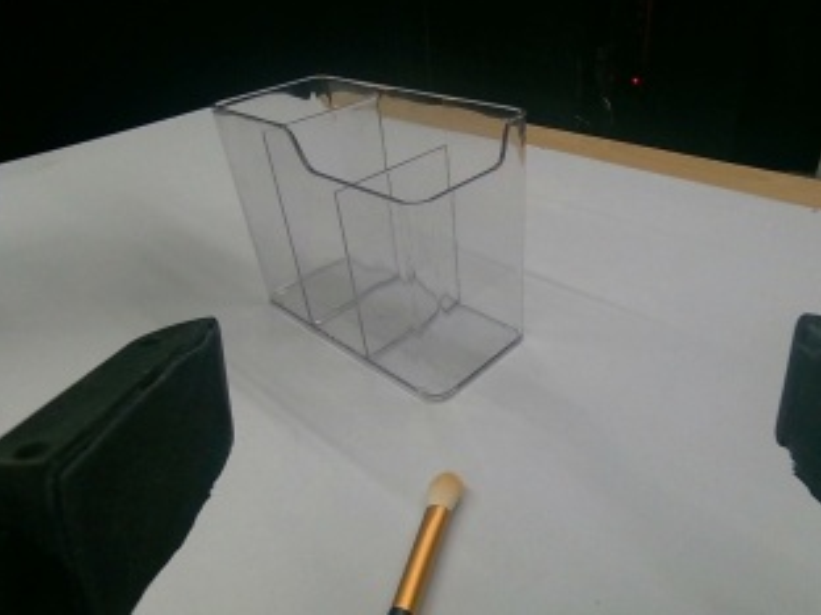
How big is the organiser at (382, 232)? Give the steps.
Physical size ≈ 12.3 cm
Edge pixels: (365, 359), (371, 86)
Size in the image = √((371 - 365)² + (359 - 86)²) = 273 px
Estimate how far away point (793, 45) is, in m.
1.50
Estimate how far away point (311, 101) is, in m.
0.28
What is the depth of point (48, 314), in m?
0.30
